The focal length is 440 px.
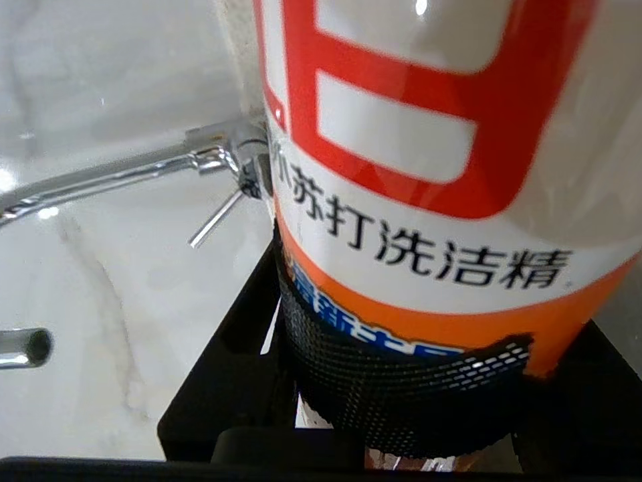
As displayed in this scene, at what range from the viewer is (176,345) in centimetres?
64.0

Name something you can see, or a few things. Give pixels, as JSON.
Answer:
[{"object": "bottle", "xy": [463, 167]}]

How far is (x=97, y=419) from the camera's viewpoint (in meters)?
0.665

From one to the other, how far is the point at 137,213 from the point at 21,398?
317mm

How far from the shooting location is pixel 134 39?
42.1 cm

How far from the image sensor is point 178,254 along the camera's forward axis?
561 mm

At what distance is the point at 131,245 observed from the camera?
53.1 centimetres

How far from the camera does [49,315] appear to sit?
1.784ft

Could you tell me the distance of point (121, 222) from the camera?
51.2 cm

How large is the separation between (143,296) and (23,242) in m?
0.143

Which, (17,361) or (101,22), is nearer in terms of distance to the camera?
(17,361)

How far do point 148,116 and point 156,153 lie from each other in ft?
0.322

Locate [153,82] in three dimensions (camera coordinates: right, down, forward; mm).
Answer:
(-163, -156, 444)

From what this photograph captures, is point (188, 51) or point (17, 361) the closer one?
point (17, 361)

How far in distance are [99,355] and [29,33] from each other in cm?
39.2

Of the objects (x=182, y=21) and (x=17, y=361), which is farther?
(x=182, y=21)

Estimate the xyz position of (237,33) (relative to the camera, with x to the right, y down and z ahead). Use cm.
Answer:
(-8.0, -20.2, 43.4)

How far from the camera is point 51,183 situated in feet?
1.198
